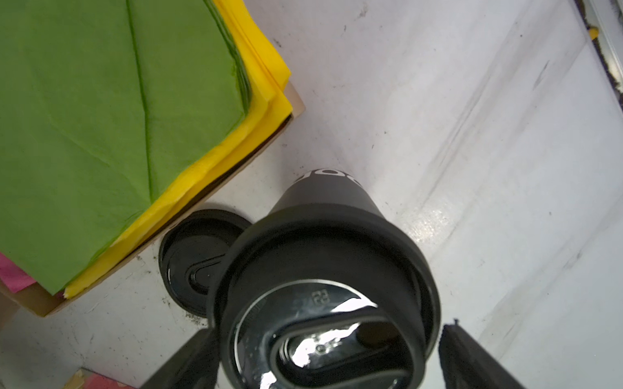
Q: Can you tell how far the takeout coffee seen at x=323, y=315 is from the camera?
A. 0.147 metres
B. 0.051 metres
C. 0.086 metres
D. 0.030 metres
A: C.
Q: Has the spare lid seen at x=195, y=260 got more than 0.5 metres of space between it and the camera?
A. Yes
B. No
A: B.
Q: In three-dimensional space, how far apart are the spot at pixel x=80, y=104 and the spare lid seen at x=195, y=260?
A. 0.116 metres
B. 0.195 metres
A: A.
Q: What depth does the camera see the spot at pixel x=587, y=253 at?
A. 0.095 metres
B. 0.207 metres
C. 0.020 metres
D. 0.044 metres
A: B.
